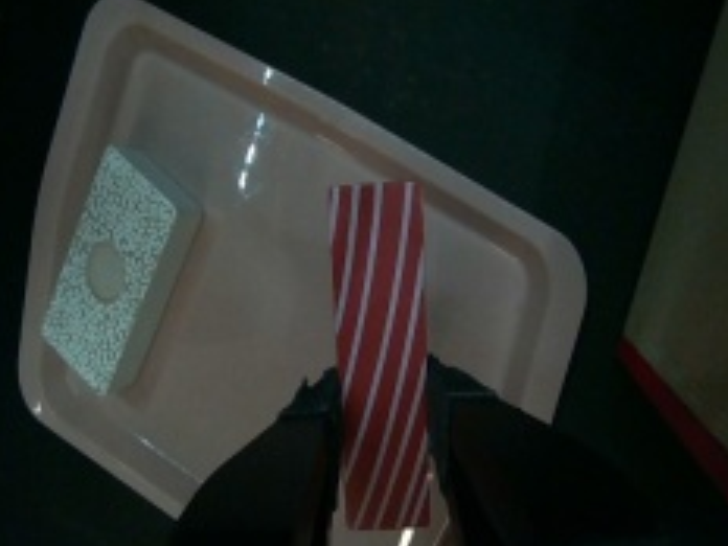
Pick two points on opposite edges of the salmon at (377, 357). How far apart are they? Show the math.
Actual span: about 2.3 cm
Edge pixels: (335, 359), (423, 356)
Span in pixels = sqrt((423 - 335)^2 + (359 - 356)^2) = 88 px
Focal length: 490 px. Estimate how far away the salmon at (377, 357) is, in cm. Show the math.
Depth = focal length * actual span / span in pixels = 490 * 2.3 / 88 = 12.8 cm
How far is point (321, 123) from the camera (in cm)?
18.8
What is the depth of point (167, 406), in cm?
22.2
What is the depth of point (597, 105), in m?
0.176
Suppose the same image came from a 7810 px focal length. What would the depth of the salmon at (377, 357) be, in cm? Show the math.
Depth = focal length * actual span / span in pixels = 7810 * 2.3 / 88 = 204.1 cm
